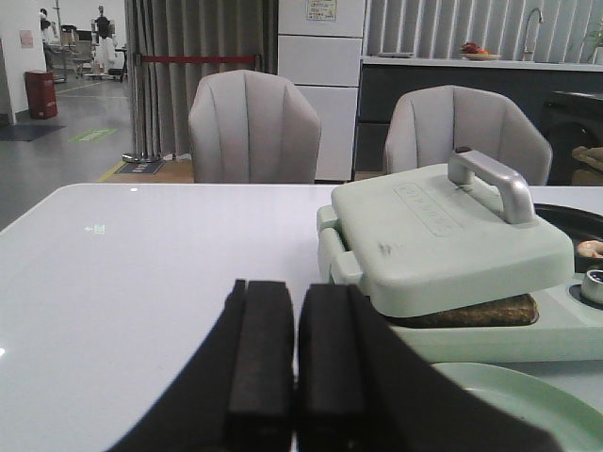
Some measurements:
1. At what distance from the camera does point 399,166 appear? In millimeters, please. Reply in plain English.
In this image, the depth of point 399,166 is roughly 1334 millimeters.
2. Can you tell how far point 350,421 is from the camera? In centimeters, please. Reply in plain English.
Point 350,421 lies at roughly 7.5 centimeters from the camera.
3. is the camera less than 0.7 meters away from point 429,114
no
